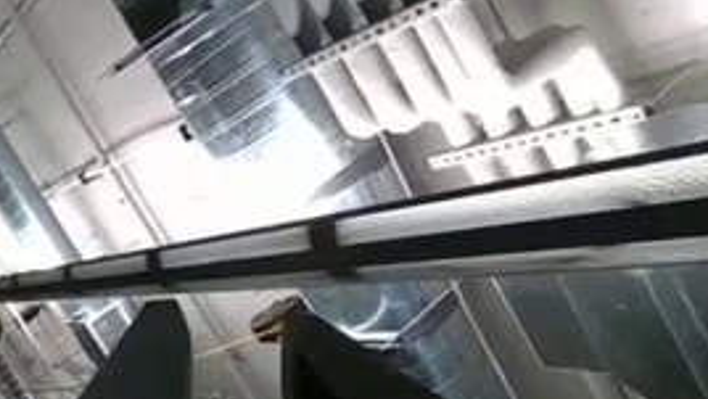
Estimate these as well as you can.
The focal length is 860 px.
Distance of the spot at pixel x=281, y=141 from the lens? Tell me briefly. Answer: Approximately 2.81 meters.
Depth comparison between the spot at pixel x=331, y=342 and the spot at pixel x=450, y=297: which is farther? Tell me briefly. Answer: The spot at pixel x=450, y=297, it's more distant.
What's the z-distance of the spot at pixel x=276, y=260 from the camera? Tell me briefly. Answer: Around 2.41 meters.
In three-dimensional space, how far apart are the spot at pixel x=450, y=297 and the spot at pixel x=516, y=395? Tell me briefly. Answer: 0.44 meters
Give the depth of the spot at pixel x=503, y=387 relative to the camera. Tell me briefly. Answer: I'd say 3.06 meters.
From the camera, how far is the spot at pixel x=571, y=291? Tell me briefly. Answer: Roughly 2.09 meters.
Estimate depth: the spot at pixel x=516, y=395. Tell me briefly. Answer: Its depth is about 3.06 meters.
